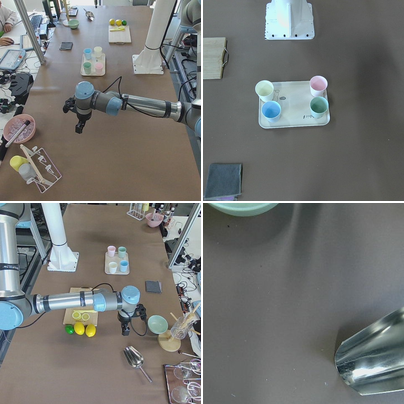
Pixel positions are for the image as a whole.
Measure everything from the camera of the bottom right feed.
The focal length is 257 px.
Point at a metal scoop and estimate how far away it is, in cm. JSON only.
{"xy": [397, 348], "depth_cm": 30.6}
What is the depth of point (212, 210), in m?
0.33
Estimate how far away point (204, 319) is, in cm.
32.8
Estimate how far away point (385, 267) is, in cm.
32.6
